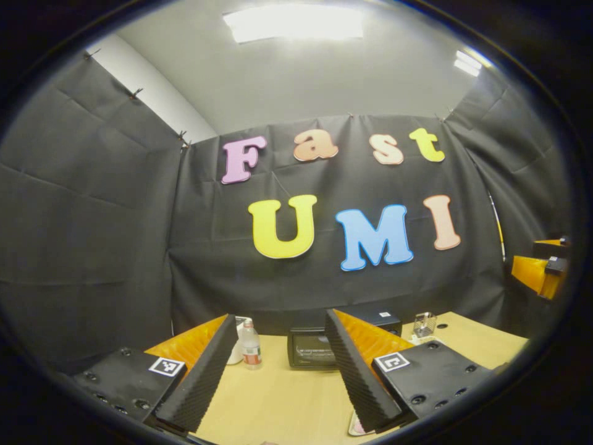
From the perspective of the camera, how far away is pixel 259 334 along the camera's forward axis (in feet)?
2.79

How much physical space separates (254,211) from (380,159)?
81.4 centimetres

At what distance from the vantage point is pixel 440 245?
2.753ft

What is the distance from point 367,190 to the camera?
1.00m

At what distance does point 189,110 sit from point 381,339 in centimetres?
296.5

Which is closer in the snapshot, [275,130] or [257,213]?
[257,213]

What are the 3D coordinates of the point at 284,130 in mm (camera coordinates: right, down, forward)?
(-67, -717, 1228)

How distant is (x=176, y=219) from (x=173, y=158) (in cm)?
54.4

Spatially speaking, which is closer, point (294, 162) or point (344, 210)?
point (344, 210)

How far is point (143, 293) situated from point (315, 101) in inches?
111.51

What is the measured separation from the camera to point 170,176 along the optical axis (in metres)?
1.10

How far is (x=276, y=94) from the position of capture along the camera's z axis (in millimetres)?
2038

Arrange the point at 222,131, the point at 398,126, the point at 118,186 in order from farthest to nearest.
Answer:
the point at 222,131 → the point at 398,126 → the point at 118,186

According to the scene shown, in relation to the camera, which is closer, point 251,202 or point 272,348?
point 272,348

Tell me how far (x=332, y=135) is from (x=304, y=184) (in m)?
0.45

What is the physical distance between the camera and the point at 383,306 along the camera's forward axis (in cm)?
80.3

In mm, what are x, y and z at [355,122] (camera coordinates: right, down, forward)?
(424, -775, 1156)

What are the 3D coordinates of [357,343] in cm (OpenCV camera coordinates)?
(3.9, 8.0, 9.2)

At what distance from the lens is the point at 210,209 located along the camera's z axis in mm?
1082

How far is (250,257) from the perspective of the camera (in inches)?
37.55

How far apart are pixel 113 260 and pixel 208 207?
2.139 ft

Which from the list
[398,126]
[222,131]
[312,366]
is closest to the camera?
[312,366]

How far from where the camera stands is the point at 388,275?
2.764 ft
